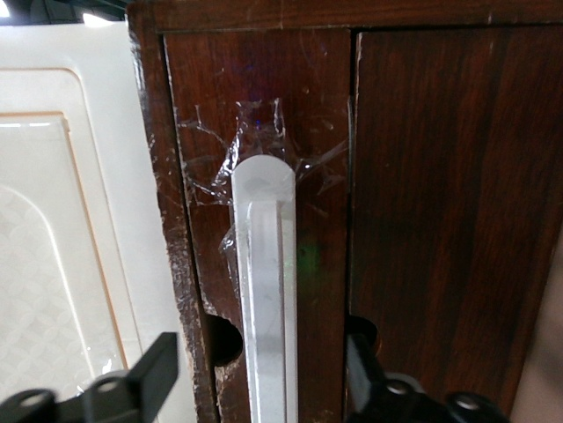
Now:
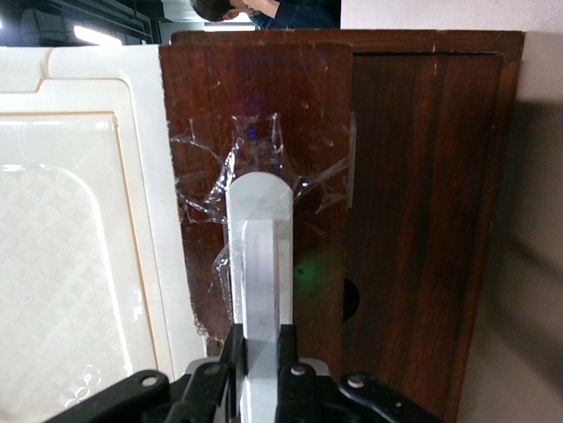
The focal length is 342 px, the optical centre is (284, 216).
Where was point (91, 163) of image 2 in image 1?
[39, 178]
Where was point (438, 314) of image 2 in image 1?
[478, 358]
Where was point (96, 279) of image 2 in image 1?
[59, 316]
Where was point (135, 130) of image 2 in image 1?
[92, 136]
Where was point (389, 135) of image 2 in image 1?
[423, 139]
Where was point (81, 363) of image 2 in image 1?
hidden
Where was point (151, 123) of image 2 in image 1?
[112, 127]
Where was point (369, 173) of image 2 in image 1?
[395, 188]
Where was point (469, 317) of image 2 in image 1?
[517, 362]
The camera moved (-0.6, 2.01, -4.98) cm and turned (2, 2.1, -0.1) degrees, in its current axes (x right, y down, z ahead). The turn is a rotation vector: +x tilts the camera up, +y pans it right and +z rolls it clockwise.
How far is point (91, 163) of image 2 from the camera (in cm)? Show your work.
Same point in image 1: (39, 178)
Lens distortion: small
With the camera's turn undone = (39, 178) rotated by (-2, -2.1, 0.1) degrees = (20, 189)
Shift in x = 20 - 91 = -71 px
Pixels from centre = 20 - 284 = -264 px
Depth = (focal length · move right - pixels from centre · move ahead) / shift = (342 · (-0.6) - (-264) · (-4.98)) / (-71) = (-205.2 - 1314.72) / (-71) = -1519.92 / (-71) = 21.4 cm
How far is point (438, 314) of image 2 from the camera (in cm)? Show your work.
Same point in image 1: (478, 358)
Lens distortion: small
With the camera's turn undone = (478, 358) rotated by (-2, -2.1, 0.1) degrees = (464, 370)
Shift in y = 370 - 314 = 56 px
Pixels from centre = 370 - 216 = 154 px
Depth = (focal length · move down - pixels from centre · move ahead) / shift = (342 · 2.01 - 154 · (-4.98)) / 56 = (687.42 - (-766.92)) / 56 = 1454.34 / 56 = 26.0 cm
